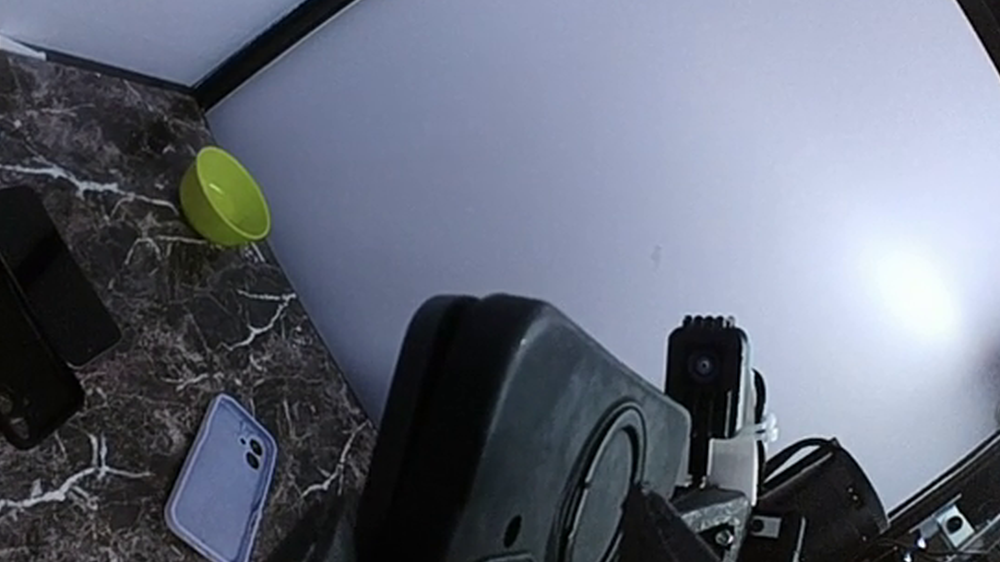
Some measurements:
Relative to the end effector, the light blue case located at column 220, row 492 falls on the left.
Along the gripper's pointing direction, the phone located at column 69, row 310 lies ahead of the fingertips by 10.1 inches.
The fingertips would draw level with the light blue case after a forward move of 9.1 inches.
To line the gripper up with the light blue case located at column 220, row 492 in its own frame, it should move 7.9 inches left and 11.8 inches down.
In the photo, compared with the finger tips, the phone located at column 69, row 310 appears higher.
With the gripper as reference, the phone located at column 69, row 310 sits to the left.
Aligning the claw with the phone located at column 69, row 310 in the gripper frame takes 11.7 inches left and 5.9 inches down.
